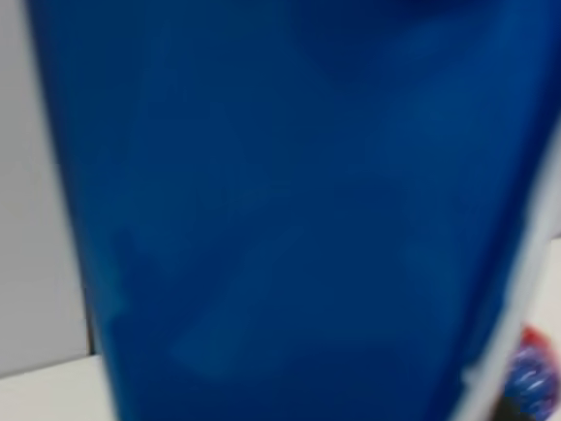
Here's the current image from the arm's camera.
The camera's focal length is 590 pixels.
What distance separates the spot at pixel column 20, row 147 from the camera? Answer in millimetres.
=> 274 mm
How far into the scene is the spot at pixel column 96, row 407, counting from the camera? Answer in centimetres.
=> 31.7 cm
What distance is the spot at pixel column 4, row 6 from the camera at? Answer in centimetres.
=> 23.9 cm
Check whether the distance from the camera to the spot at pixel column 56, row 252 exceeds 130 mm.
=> yes
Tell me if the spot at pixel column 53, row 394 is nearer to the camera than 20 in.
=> yes
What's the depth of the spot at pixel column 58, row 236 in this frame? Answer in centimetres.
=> 30.8 cm
